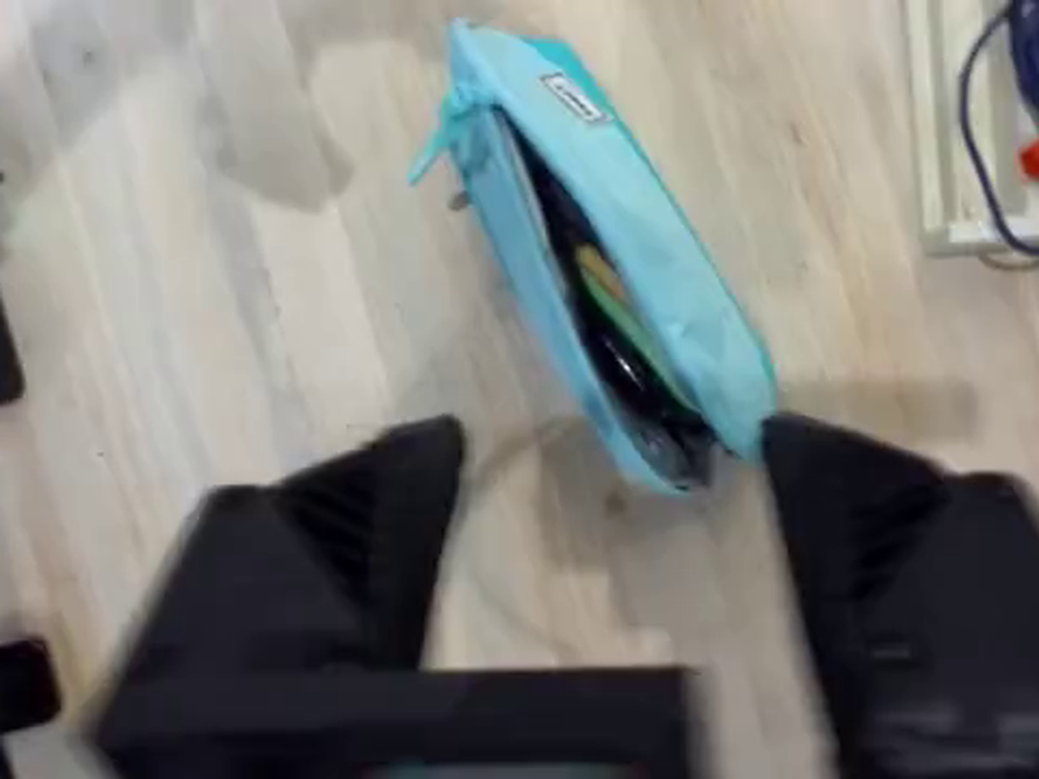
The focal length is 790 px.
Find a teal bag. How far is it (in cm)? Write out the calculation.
Location: (522, 130)
Opposite edges: (450, 57), (737, 452)
Apparent size = √((737 - 450)² + (452 - 57)²) = 488 px
Real size ≈ 20.1 cm
Depth = focal length · real size / apparent size = 790 · 20.1 / 488 = 32.5 cm
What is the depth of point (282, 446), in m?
0.421
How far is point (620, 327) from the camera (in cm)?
37.3
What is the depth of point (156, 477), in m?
0.427
